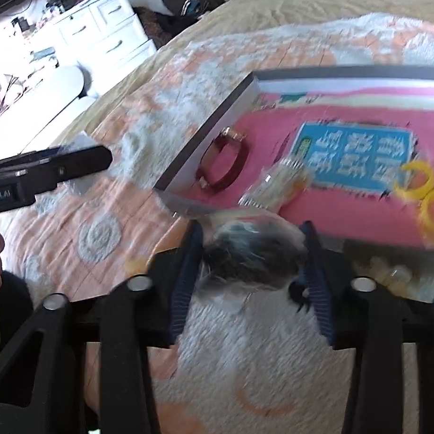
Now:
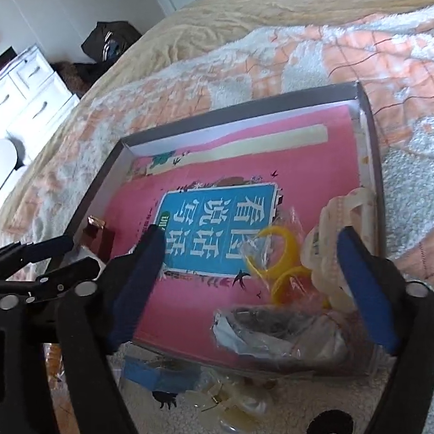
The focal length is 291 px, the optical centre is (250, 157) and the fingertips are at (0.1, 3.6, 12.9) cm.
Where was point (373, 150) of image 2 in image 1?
out of view
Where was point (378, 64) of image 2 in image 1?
out of view
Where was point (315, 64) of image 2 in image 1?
[432, 53]
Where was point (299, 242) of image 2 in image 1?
out of view
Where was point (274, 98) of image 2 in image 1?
[406, 68]
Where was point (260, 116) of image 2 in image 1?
[394, 79]
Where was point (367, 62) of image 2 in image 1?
out of view
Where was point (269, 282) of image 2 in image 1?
[416, 199]
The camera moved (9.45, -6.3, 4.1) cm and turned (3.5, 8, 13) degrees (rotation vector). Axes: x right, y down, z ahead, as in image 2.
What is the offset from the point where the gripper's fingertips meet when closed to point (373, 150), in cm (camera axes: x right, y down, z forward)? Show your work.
Same point in image 1: out of view, so can't triangulate
Estimated depth ≈ 18.6 cm
Right of the camera ≈ 8.4 cm
Down from the camera ≈ -0.5 cm
Offset = (right, down, depth) - fingertips = (8.4, -0.5, 18.6) - (0.1, 3.6, 12.9) = (8.3, -4.1, 5.7) cm
Between the fingers? no
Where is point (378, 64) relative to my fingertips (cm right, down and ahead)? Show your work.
Same point in image 1: out of view, so can't triangulate
Estimated depth ≈ 28.4 cm
Right of the camera ≈ 13.9 cm
Down from the camera ≈ -10.1 cm
Offset = (right, down, depth) - fingertips = (13.9, -10.1, 28.4) - (0.1, 3.6, 12.9) = (13.8, -13.7, 15.5) cm
Between the fingers? no
